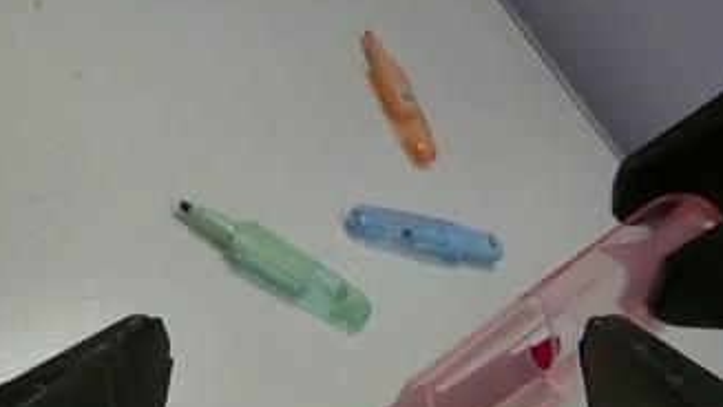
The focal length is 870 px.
<question>Do I correct left or right to get aligned with the pink highlighter at pixel 516,370?</question>
<answer>The answer is right.</answer>
